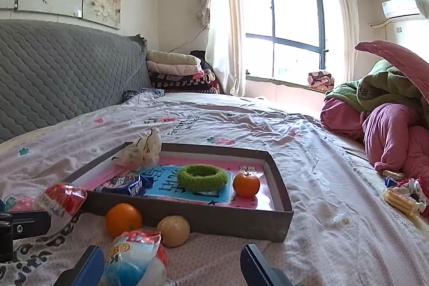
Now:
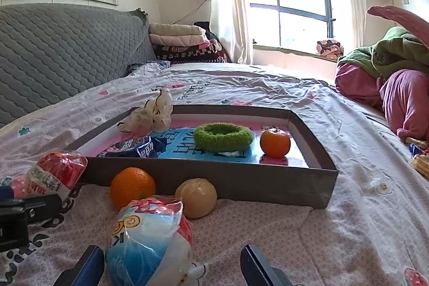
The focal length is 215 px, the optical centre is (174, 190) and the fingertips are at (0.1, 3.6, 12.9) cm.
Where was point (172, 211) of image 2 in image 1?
[153, 241]
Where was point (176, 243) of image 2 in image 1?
[154, 264]
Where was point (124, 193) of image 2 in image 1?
[117, 225]
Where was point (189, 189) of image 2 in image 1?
[167, 224]
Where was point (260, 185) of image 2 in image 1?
[226, 222]
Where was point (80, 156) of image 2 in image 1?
[81, 189]
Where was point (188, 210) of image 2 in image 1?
[166, 240]
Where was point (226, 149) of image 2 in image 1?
[203, 189]
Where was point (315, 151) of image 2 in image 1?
[281, 192]
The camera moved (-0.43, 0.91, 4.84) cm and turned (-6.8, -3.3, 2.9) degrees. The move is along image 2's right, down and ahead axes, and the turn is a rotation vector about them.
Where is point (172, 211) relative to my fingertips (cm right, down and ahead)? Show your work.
In image 1: (153, 241)
Lens distortion: small
Without the rotation = (153, 241) rotated by (6.8, 3.3, -2.9) degrees = (168, 215)
Disparity in x = 168 - 172 = -4 px, too small to triangulate
Estimated depth ~ 11.9 cm
Right of the camera = (x - centre x) * depth / focal length = (172 - 174) * 11.9 / 215 = -0.1 cm
Down from the camera = (y - centre y) * depth / focal length = (211 - 190) * 11.9 / 215 = 1.2 cm
From the fingertips = (right, down, depth) - fingertips = (-0.1, 1.2, 11.9) - (0.1, 3.6, 12.9) = (-0.2, -2.4, -1.0) cm
Would closing now pinch that exact spot? no
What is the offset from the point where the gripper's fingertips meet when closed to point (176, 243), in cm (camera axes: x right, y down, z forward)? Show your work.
In image 1: (154, 264)
Lens distortion: small
Without the rotation = (154, 264) rotated by (6.8, 3.3, -2.9) degrees = (170, 237)
Disparity in x = 170 - 176 = -6 px, too small to triangulate
Estimated depth ~ 10.6 cm
Right of the camera = (x - centre x) * depth / focal length = (176 - 174) * 10.6 / 215 = 0.1 cm
Down from the camera = (y - centre y) * depth / focal length = (243 - 190) * 10.6 / 215 = 2.6 cm
From the fingertips = (right, down, depth) - fingertips = (0.1, 2.6, 10.6) - (0.1, 3.6, 12.9) = (0.0, -1.0, -2.3) cm
Would closing now pinch that exact spot? maybe
